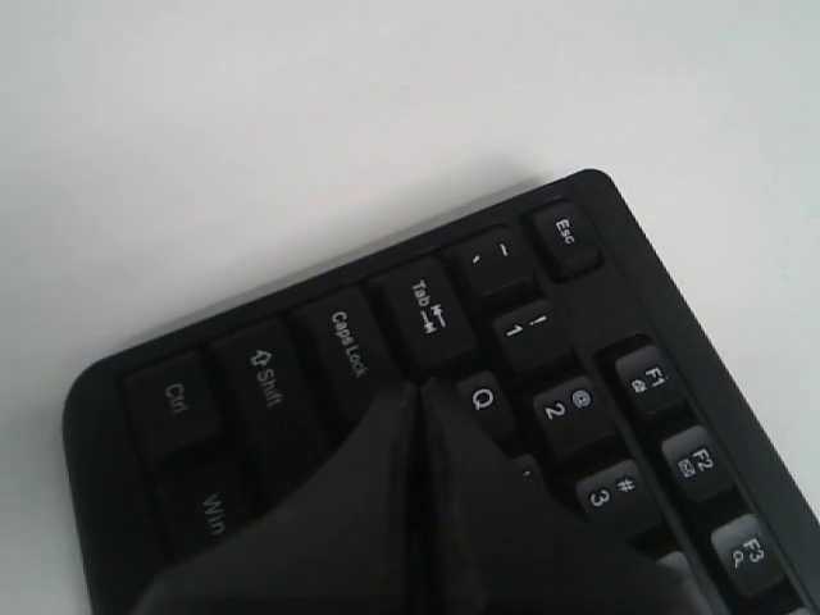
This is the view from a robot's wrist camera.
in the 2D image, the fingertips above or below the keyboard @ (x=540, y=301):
below
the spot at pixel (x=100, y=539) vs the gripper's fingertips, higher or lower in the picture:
lower
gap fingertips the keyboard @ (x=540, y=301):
46 millimeters
